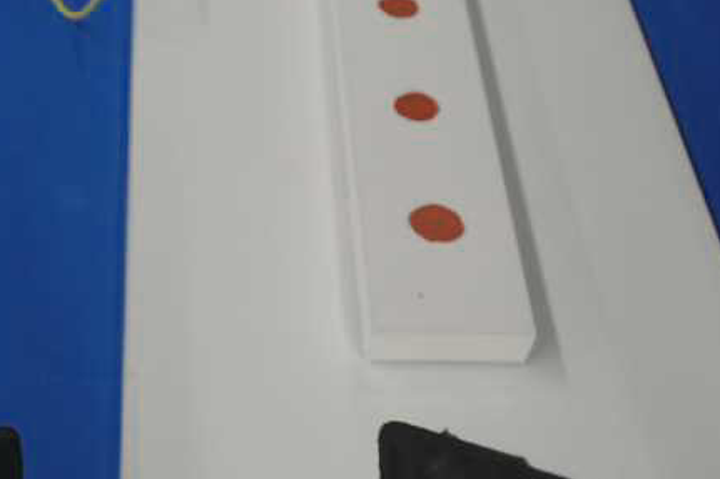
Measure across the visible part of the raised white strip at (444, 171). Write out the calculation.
Actual size ≈ 6.0 cm
Endpoints: (340, 186), (504, 163)
Size in pixels = √((504 - 340)² + (186 - 163)²) = 166 px
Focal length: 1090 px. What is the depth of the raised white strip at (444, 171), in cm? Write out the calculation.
Distance from the camera = focal length · actual size / size in pixels = 1090 · 6.0 / 166 = 39.4 cm
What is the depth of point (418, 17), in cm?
44.9
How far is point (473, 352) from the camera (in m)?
0.36
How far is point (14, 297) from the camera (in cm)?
38.1
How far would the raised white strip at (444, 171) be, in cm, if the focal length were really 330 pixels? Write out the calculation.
Distance from the camera = focal length · actual size / size in pixels = 330 · 6.0 / 166 = 11.9 cm
